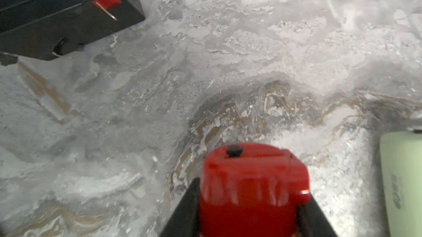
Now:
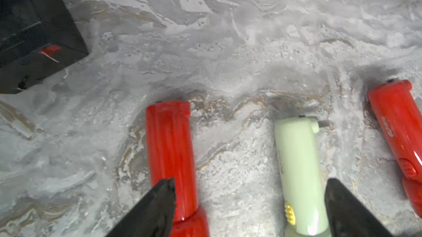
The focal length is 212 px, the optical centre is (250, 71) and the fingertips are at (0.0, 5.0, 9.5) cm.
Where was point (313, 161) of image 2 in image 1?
out of view
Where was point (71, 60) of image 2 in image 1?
[124, 24]
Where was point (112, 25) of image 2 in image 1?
out of view
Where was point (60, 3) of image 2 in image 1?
out of view
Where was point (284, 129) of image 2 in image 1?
[406, 149]
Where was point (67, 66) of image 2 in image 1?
[116, 32]
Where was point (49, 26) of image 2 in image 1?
out of view
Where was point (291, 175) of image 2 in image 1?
[415, 212]
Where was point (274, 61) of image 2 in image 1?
[377, 54]
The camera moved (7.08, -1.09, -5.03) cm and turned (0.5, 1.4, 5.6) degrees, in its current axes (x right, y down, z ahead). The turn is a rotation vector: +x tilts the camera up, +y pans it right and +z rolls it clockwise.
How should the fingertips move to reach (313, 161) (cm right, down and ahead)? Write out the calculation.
Match in image 1: out of view, so can't triangulate
Depth by eye ≈ 18.6 cm
Right of the camera ≈ 5.6 cm
Down from the camera ≈ 7.4 cm
Offset = (right, down, depth) - fingertips = (5.6, 7.4, 18.6) - (0.0, 5.0, 9.5) = (5.6, 2.4, 9.1) cm
If I closed now, would that point be between the fingertips? no
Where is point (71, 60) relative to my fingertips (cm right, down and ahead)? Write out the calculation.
Match in image 1: (124, 24)
Lens distortion: small
Without the rotation = (124, 24) rotated by (-0.5, -1.4, -5.6) degrees = (113, 38)
Disparity in x = 113 - 71 = 42 px
Pixels from centre = 113 - 250 = -137 px
Depth = (focal length · move right - pixels from centre · move ahead) / disparity = (212 · 7.08 - (-137) · (-5.03)) / 42 = (1500.96 - 689.11) / 42 = 811.85 / 42 = 19.3 cm
Right of the camera = (x - centre x) · depth / focal length = (71 - 250) · 19.3 / 212 = -16.3 cm
Down from the camera = (y - centre y) · depth / focal length = (60 - 71) · 19.3 / 212 = -1.0 cm
Offset = (right, down, depth) - fingertips = (-16.3, -1.0, 19.3) - (0.0, 5.0, 9.5) = (-16.3, -6.0, 9.8) cm
If I closed now, would that point be between the fingertips? no
